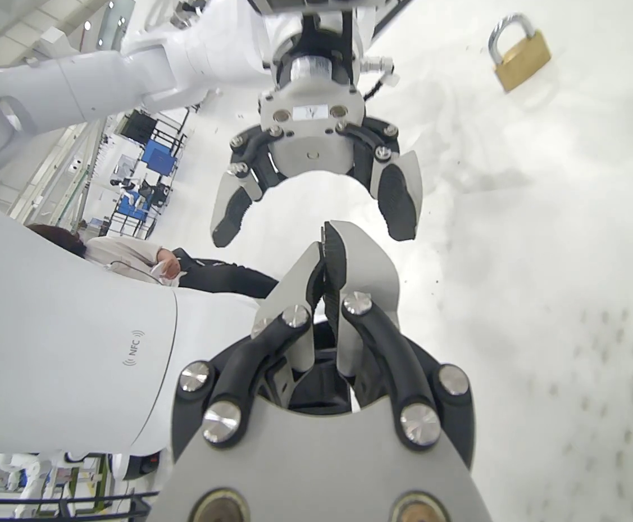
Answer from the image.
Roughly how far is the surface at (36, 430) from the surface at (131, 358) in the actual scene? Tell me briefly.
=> It comes to 11.2 cm.
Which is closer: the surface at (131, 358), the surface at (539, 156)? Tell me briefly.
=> That would be the surface at (539, 156).
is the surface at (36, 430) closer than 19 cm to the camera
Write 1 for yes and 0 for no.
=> 0
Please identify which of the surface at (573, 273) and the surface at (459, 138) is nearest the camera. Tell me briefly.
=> Closer: the surface at (573, 273)
